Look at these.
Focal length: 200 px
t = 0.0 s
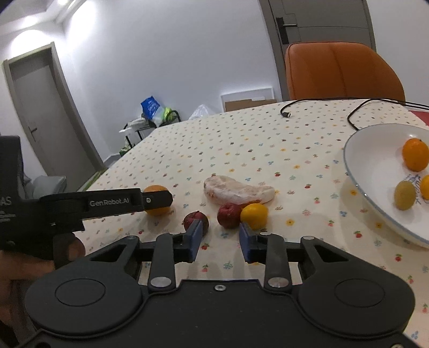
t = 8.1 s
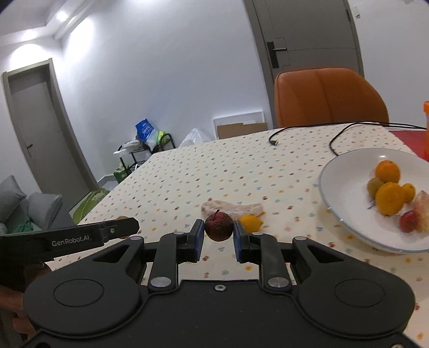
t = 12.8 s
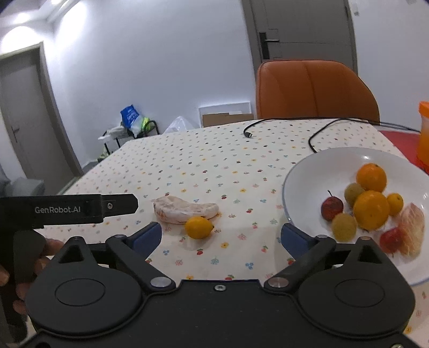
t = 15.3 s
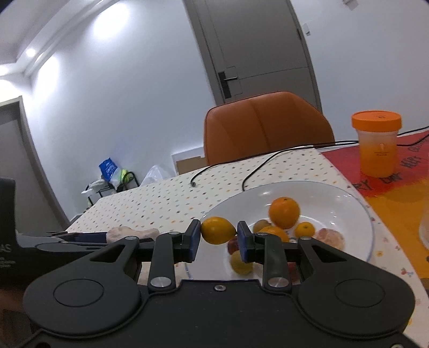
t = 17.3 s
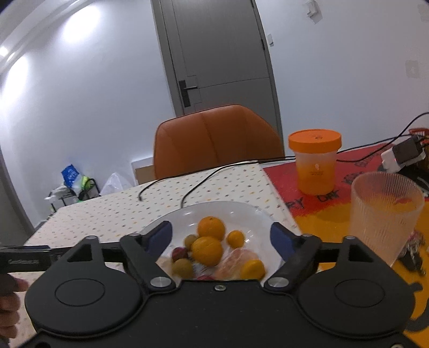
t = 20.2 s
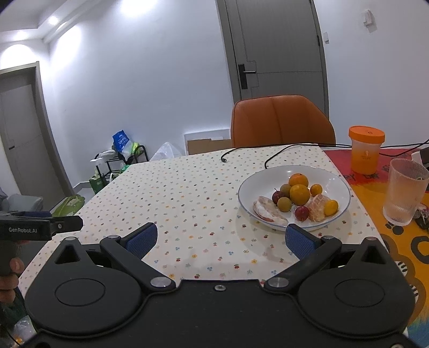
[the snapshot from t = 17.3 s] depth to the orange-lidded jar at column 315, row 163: 31.9 cm
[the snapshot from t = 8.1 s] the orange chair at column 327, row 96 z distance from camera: 60.2 cm
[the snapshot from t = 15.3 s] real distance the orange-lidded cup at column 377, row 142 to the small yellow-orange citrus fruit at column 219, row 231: 30.5 cm
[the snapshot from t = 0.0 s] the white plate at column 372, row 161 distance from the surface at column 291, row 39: 150.5 cm
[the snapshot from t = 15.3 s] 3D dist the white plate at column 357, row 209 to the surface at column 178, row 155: 171.5 cm
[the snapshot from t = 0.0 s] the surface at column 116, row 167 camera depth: 42.3 cm
